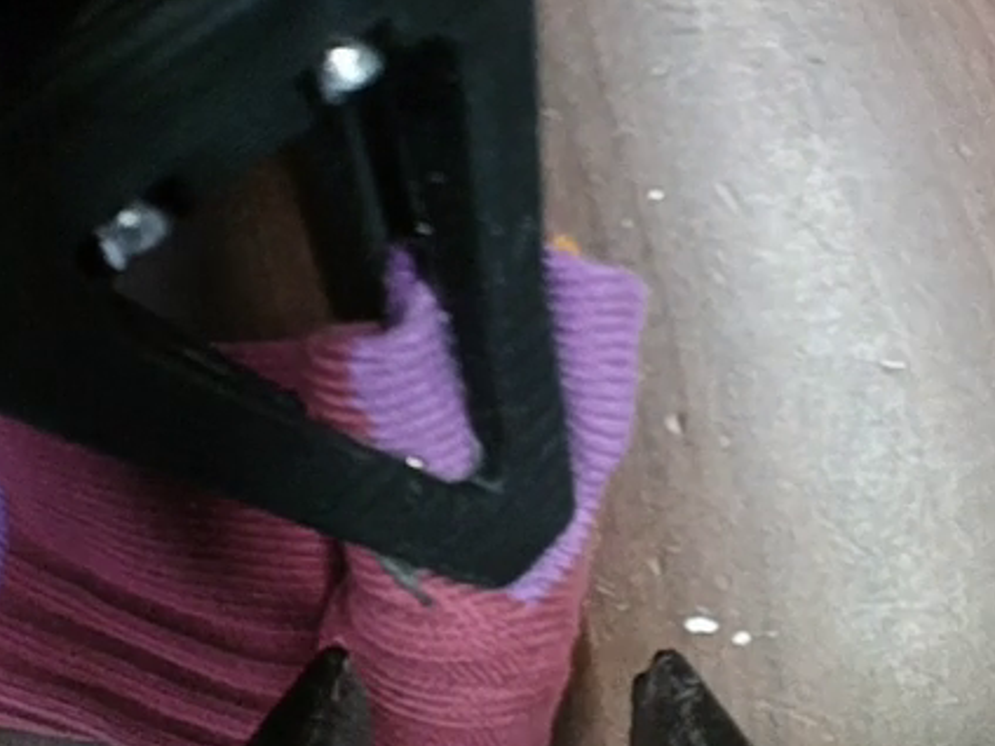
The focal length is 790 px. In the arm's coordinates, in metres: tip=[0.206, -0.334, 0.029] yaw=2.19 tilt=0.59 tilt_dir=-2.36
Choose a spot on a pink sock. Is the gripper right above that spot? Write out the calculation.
Pink sock: pixel (144, 585)
Going straight down, the gripper lands at: (498, 688)
Error right in the image: about -0.058 m
Error up in the image: about 0.007 m
Image right, in the arm's axes = (cos(yaw), sin(yaw)) = (cos(2.19), sin(2.19)) = (-0.580, 0.814)
Image up, in the arm's axes = (-sin(yaw), cos(yaw)) = (-0.814, -0.580)
Move = error right * image right + error up * image up = -0.058 * (-0.580, 0.814) + 0.007 * (-0.814, -0.580) = (0.028, -0.051) m
Target = tip + move = (0.206, -0.334) + (0.028, -0.051) = (0.234, -0.385) m
Distance to move = sqrt(0.028^2 + (-0.051)^2) = 0.058 m
Lined up (within 0.02 m)? 0.058 >= 0.02, so no
